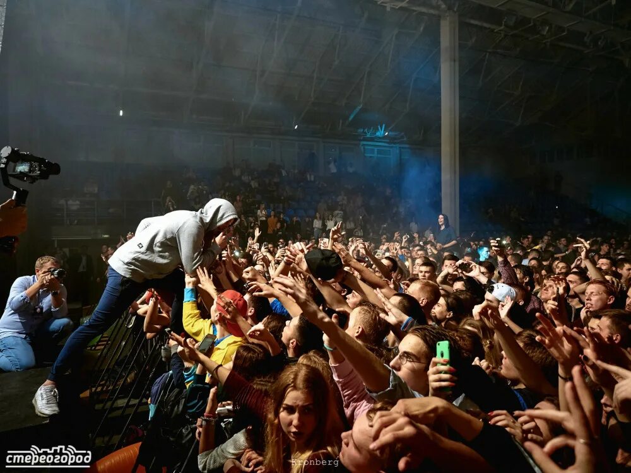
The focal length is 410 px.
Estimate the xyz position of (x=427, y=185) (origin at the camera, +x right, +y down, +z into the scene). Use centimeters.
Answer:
(541, -248, 1967)

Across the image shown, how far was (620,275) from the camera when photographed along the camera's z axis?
5527 millimetres

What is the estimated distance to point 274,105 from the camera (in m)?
17.0

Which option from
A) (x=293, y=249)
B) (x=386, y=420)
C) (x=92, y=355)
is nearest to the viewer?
(x=386, y=420)

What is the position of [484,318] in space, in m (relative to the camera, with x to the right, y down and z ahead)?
(1.01, 0.49, 2.45)

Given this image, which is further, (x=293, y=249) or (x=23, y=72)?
(x=23, y=72)

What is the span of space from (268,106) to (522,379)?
1635 centimetres

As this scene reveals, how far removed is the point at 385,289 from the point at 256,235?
8.87 ft

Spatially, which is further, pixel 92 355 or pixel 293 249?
pixel 92 355

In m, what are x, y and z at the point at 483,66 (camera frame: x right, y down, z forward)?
(6.85, -6.93, 16.61)

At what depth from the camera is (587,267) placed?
475 centimetres

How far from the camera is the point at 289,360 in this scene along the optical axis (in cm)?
230

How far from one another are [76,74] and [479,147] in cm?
1884

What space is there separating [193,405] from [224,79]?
14.7m

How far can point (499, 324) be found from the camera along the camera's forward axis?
2.02m

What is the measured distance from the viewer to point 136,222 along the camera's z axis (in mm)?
12703

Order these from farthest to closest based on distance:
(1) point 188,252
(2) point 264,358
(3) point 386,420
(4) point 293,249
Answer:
(4) point 293,249
(1) point 188,252
(2) point 264,358
(3) point 386,420

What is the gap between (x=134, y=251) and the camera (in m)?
2.90

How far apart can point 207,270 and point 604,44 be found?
63.5 feet

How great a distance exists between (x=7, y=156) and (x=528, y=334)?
307cm

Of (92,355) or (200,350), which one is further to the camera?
(92,355)

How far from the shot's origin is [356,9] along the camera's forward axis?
13312mm

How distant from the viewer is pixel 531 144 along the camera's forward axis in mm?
22453
